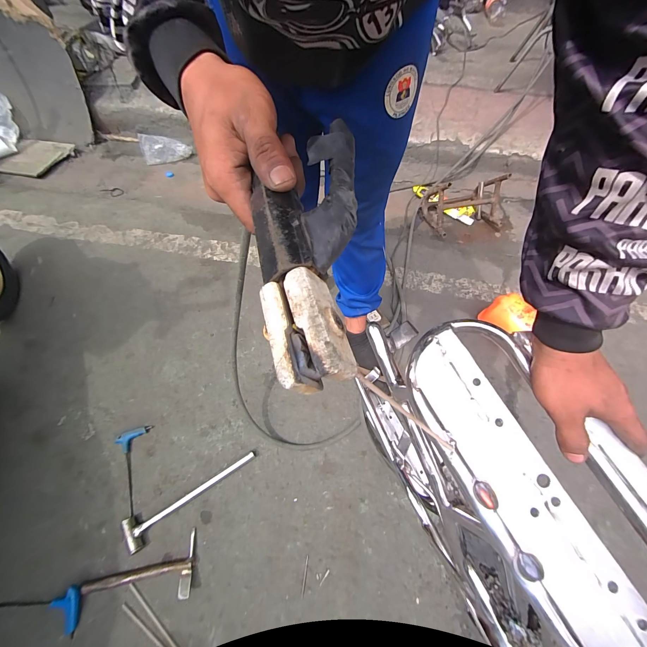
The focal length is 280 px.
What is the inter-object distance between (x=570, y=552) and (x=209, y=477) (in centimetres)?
70.3

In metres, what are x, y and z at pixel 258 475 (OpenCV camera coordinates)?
(-0.165, 0.385, 0.706)

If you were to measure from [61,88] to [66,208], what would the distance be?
0.577 metres

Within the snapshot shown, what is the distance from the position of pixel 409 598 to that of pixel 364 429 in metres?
0.342

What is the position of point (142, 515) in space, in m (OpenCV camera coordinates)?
(-0.424, 0.452, 0.655)

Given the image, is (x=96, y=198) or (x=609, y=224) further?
(x=96, y=198)

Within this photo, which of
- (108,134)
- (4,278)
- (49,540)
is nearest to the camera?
(49,540)

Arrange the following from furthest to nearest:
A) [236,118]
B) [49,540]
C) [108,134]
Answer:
1. [108,134]
2. [49,540]
3. [236,118]

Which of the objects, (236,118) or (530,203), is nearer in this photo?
(236,118)

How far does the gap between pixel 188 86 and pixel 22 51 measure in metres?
1.786

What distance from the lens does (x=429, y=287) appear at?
3.281 feet

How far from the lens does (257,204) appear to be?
0.603 feet

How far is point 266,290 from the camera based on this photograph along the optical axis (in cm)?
15.2

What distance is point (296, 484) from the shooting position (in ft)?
2.287

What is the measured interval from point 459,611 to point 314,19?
95.9 centimetres

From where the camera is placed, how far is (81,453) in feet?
2.361

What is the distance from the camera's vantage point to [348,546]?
637 mm

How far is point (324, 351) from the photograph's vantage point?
0.124m

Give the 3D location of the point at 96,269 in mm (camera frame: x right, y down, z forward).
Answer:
(-828, -197, 1021)

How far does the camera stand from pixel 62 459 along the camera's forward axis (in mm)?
713

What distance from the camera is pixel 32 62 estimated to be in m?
1.185

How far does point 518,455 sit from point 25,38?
2073 mm

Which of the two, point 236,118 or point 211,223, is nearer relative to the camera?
point 236,118
